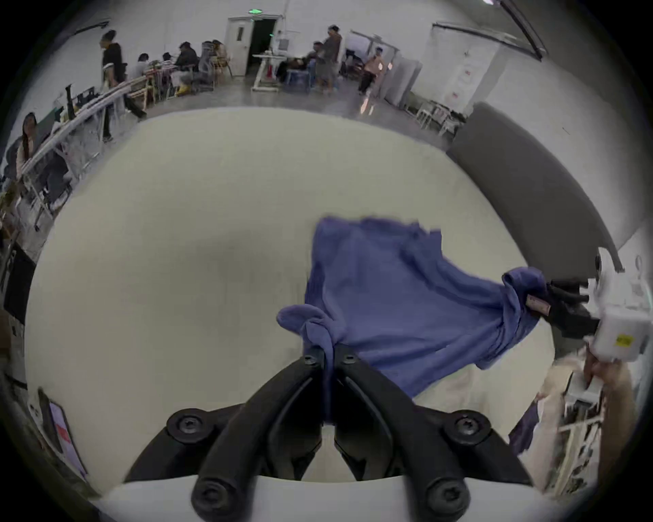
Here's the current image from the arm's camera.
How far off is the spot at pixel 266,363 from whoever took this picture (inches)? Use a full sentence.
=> The camera sees the spot at pixel 266,363 at a depth of 9.2 in.
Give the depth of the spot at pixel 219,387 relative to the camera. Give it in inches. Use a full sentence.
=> The spot at pixel 219,387 sits 7.8 in from the camera.
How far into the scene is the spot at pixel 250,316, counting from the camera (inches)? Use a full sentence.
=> The distance between the lens and the spot at pixel 250,316 is 10.3 in.
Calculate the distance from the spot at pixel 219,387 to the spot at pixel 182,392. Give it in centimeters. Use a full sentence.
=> From the spot at pixel 219,387 to the spot at pixel 182,392 it is 6.0 cm.
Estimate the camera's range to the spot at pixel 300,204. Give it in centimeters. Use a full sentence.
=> The z-distance from the camera to the spot at pixel 300,204 is 40.7 cm.
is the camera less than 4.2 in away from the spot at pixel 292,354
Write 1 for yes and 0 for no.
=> 0
